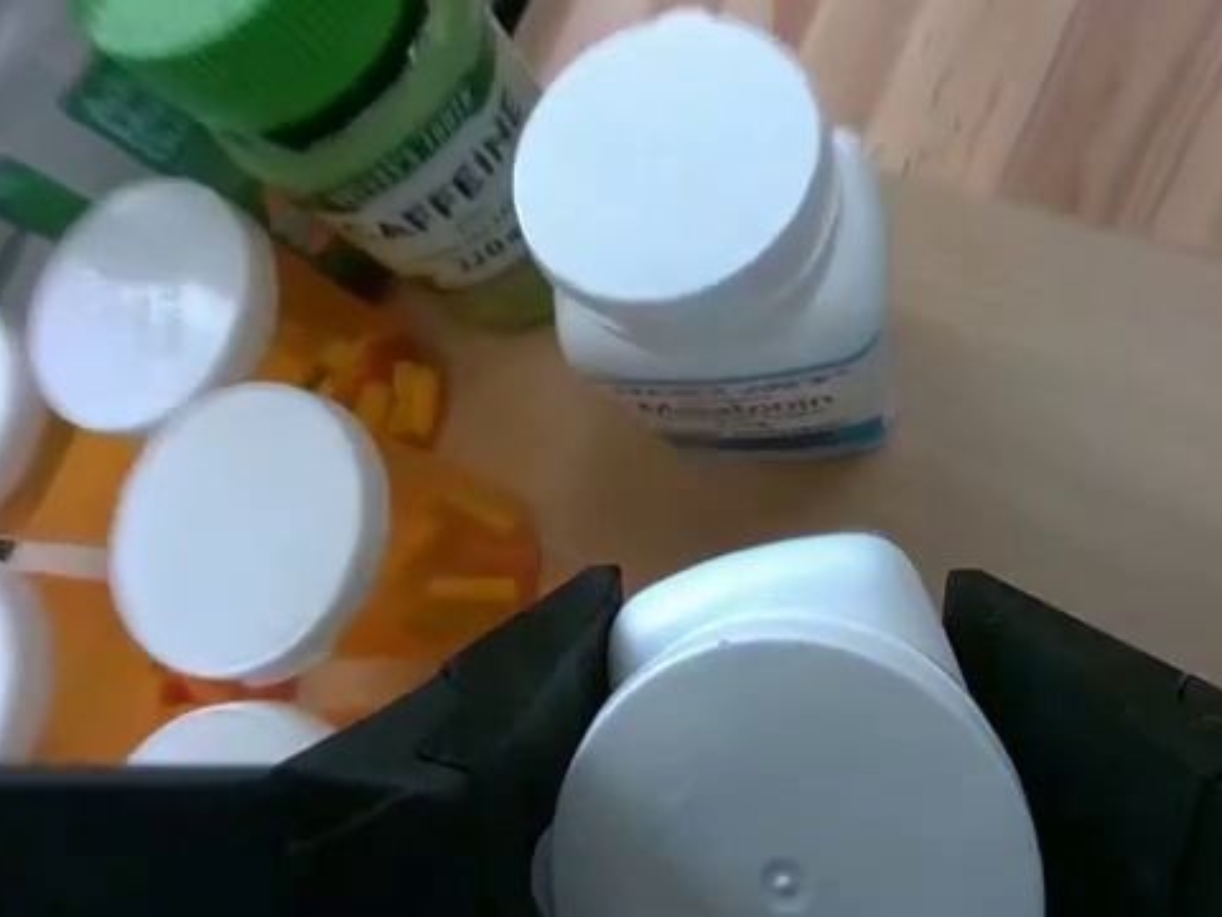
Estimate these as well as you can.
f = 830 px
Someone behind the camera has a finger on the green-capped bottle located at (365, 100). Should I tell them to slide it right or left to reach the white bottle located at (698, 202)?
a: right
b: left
a
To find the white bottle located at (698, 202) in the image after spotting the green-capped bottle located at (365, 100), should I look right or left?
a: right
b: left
a
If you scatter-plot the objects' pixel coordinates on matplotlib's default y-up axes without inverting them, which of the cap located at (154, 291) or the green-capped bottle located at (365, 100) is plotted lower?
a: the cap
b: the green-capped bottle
b
